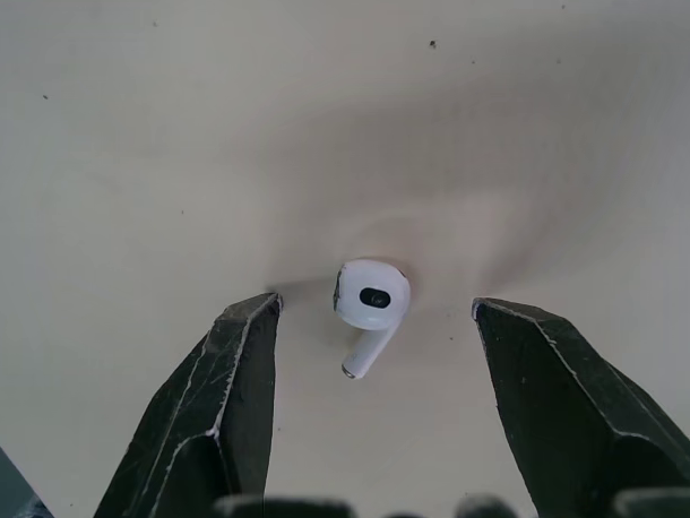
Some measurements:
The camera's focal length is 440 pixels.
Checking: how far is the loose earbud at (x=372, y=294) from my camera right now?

102 millimetres.

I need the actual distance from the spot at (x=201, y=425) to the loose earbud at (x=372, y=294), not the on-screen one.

51 millimetres.

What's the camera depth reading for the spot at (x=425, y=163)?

93 millimetres.

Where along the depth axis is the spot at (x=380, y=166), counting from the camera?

94 millimetres.

